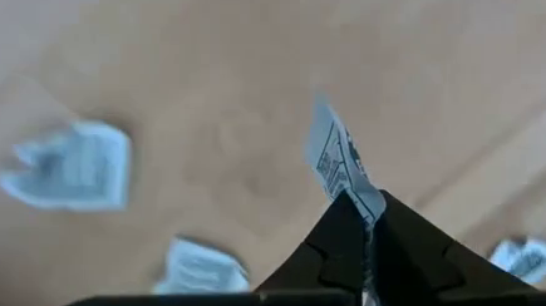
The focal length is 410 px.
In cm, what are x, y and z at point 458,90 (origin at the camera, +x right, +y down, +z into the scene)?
(10.0, -3.3, 20.7)

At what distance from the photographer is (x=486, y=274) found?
0.194ft

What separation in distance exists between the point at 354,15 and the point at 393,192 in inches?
4.11

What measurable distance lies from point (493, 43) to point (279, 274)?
190mm

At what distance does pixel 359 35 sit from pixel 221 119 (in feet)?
0.258

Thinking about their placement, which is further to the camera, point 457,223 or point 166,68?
point 457,223

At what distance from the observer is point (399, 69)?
19.9cm

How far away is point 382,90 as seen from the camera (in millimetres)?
203

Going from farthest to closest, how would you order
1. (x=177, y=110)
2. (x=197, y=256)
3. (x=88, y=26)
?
1. (x=197, y=256)
2. (x=177, y=110)
3. (x=88, y=26)

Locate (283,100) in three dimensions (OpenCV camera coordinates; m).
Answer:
(0.005, -0.026, 0.201)

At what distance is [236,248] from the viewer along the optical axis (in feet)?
0.783

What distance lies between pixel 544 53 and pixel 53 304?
0.303m

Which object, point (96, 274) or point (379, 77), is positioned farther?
point (96, 274)

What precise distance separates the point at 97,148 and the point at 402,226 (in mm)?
165

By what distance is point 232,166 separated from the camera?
0.706 feet

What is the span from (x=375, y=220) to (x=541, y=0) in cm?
17.9

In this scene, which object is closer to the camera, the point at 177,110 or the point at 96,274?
the point at 177,110

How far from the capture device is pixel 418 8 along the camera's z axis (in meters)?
0.186

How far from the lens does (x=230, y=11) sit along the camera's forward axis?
18.5 cm

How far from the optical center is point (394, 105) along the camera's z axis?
208 mm

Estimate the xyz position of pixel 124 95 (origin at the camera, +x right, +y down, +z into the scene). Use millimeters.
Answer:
(-69, -27, 199)

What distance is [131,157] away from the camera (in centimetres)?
21.0

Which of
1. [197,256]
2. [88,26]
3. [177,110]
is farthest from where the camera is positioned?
[197,256]
